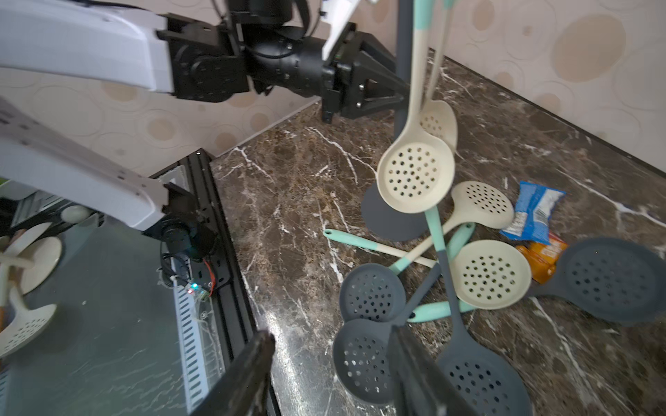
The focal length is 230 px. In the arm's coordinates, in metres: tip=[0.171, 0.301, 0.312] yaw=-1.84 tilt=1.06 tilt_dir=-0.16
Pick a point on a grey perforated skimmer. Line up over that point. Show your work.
Grey perforated skimmer: pixel (361, 355)
Going straight down, the gripper lands at: (369, 363)
Gap right in the image ≈ -0.011 m
Gap up in the image ≈ 0.008 m
Image right, in the arm's axes = (cos(yaw), sin(yaw)) = (cos(-1.84), sin(-1.84)) = (-0.266, -0.964)
Image up, in the arm's axes = (-sin(yaw), cos(yaw)) = (0.964, -0.266)
Move = gap right * image right + gap up * image up = -0.011 * (-0.266, -0.964) + 0.008 * (0.964, -0.266) = (0.011, 0.008) m
New position = tip + move = (0.171, 0.301) + (0.011, 0.008) = (0.182, 0.309) m
Length of the move = sqrt(0.011^2 + 0.008^2) = 0.014 m
Already lined up (within 0.02 m)? 0.014 < 0.02, so yes
